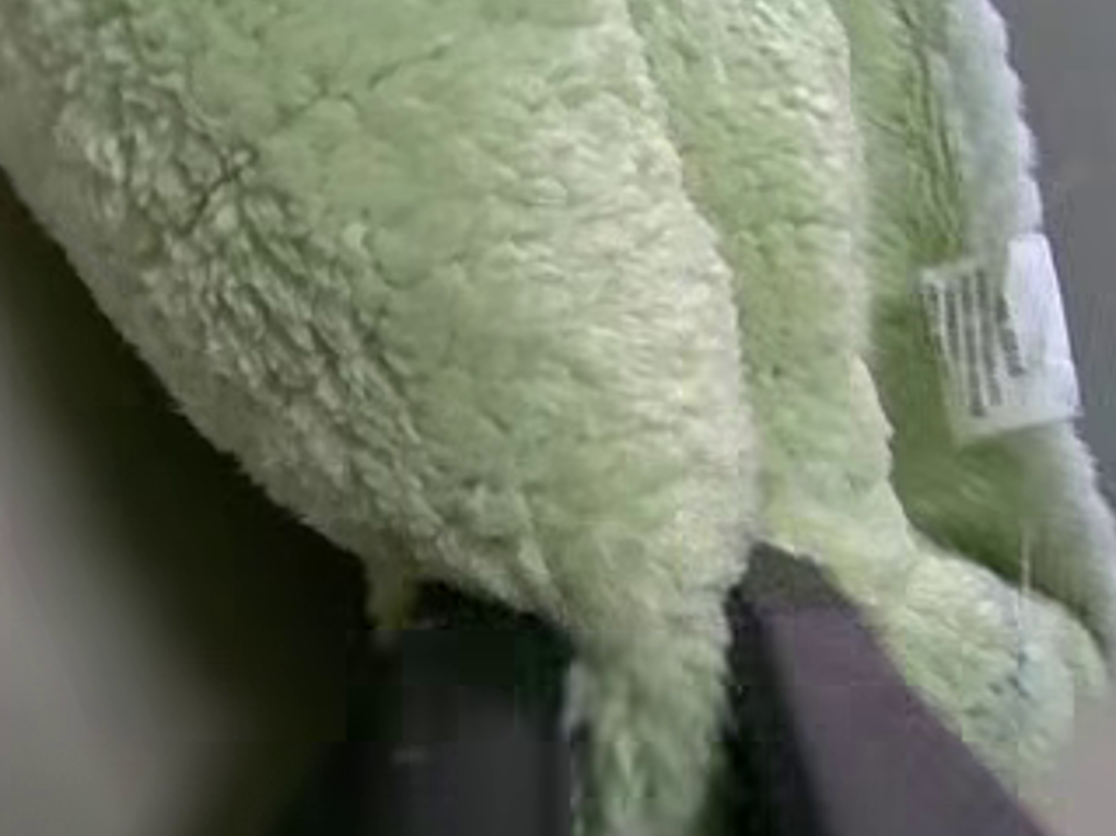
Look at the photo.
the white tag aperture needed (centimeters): 1.2
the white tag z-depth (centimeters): 13.4
